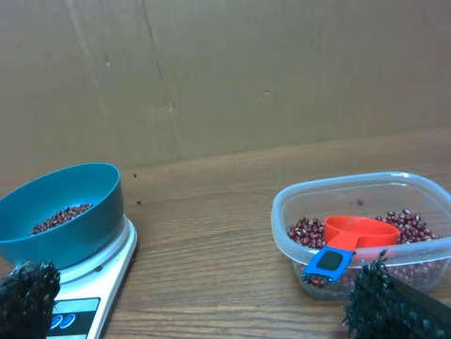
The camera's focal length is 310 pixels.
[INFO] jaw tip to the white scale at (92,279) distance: 29 centimeters
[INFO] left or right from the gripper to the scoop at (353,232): right
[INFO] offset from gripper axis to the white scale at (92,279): left: 13 centimeters; down: 18 centimeters
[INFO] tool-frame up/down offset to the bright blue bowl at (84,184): down: 14 centimeters
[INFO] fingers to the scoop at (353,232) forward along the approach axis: 16 centimeters
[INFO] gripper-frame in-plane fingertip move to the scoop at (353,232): right: 13 centimeters; down: 10 centimeters
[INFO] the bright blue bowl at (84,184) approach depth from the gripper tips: 32 centimeters
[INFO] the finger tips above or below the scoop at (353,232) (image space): below
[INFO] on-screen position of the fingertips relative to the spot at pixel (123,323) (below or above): above
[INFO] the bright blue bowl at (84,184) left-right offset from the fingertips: left: 18 centimeters
